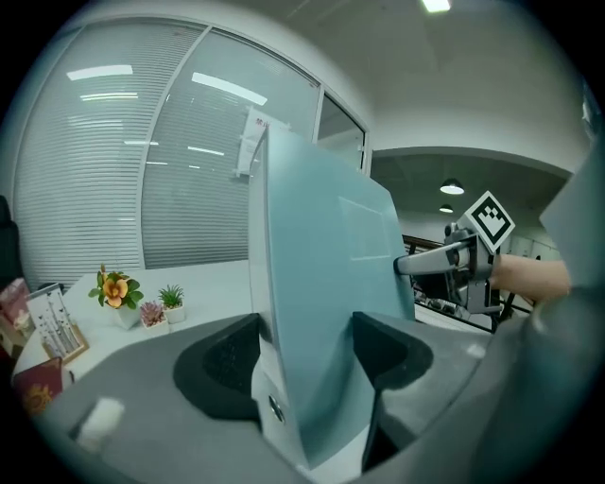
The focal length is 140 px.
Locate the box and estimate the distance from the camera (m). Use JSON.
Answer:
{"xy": [321, 313], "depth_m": 0.079}

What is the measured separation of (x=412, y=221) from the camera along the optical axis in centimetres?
544.8

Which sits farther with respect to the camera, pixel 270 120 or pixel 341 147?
pixel 341 147

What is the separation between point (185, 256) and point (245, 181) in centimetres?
57.5

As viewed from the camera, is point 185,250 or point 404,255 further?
point 185,250

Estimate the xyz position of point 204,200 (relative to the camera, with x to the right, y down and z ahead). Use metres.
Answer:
(-0.563, -0.248, 0.691)

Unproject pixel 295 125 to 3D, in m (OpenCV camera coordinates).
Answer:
(-0.070, -0.915, 0.901)

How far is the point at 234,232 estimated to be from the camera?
853 millimetres

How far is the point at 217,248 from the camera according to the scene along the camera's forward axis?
2.641 feet

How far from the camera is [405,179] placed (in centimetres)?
383.5

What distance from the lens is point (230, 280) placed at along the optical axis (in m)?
0.510

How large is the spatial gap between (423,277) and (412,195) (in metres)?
6.019

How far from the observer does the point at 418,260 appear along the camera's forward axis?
0.144 metres

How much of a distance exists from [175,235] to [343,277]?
0.911 m

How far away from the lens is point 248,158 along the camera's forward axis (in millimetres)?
771

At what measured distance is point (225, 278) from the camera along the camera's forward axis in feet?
1.698

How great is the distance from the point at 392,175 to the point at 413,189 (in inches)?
41.73

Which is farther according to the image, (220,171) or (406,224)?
(406,224)
